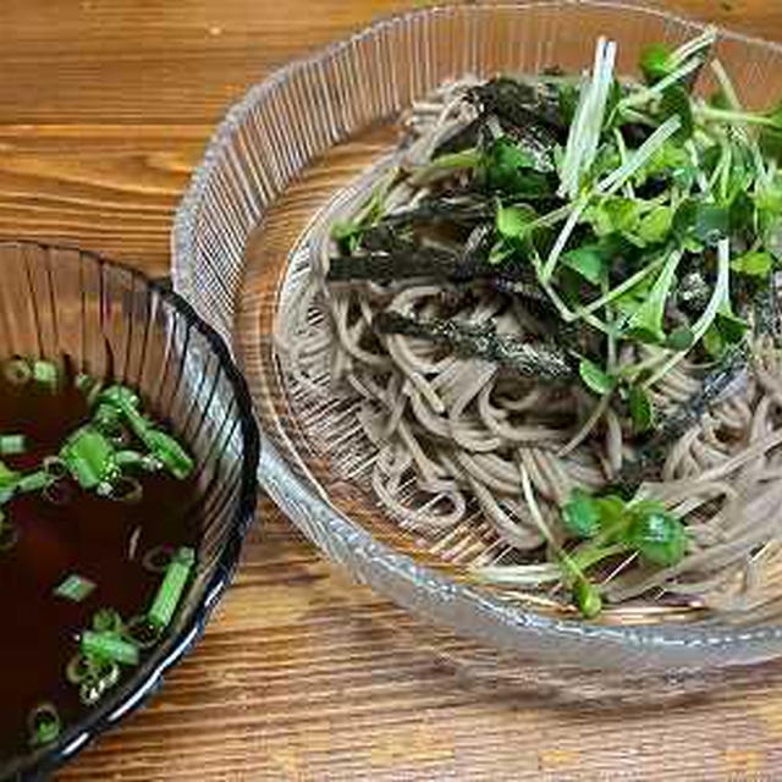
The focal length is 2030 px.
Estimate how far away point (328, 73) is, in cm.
55.9
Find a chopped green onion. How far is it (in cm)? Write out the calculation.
Pixel: (171, 588)
Opposite edges: (157, 624), (188, 549)
Span in pixels = sqrt((188 - 157)**2 + (624 - 549)**2) = 81 px
Physical span ~ 1.8 cm
Distance from the camera = focal length * physical span / span in pixels = 2030 * 1.8 / 81 = 45.1 cm
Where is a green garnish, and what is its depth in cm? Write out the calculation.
Pixel: (616, 539)
Opposite edges: (561, 561), (676, 518)
Span in pixels = sqrt((676 - 561)**2 + (561 - 518)**2) = 123 px
Physical span ~ 2.8 cm
Distance from the camera = focal length * physical span / span in pixels = 2030 * 2.8 / 123 = 46.2 cm
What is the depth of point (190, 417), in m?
0.470
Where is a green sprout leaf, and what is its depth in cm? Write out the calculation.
Pixel: (655, 306)
Opposite edges: (642, 341), (676, 253)
Span in pixels = sqrt((676 - 642)**2 + (341 - 253)**2) = 94 px
Physical span ~ 2.2 cm
Distance from the camera = focal length * physical span / span in pixels = 2030 * 2.2 / 94 = 47.5 cm
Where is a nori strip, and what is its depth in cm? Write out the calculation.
Pixel: (419, 263)
Opposite edges: (331, 258), (532, 273)
Span in pixels = sqrt((532 - 331)**2 + (273 - 258)**2) = 202 px
Physical span ~ 4.9 cm
Distance from the camera = focal length * physical span / span in pixels = 2030 * 4.9 / 202 = 49.2 cm
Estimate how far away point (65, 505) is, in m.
0.452
